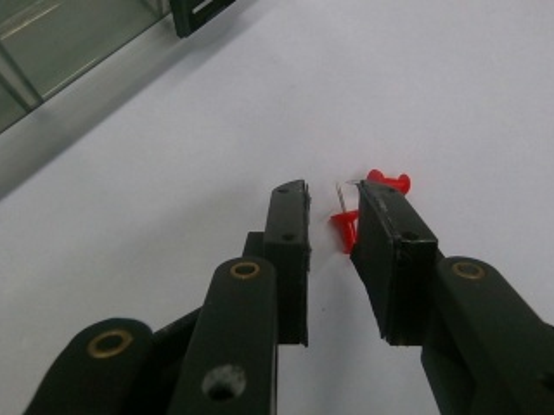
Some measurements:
estimated depth of point (0, 47) - 8.1cm
point (243, 161) camera range - 11.8cm
depth reading for point (380, 351) - 11.4cm
point (307, 256) depth estimate - 7.9cm
extra camera distance point (539, 159) compared to point (40, 248) - 4.3cm
point (0, 272) distance to camera - 9.8cm
distance from point (539, 159) to point (243, 161) - 11.8cm
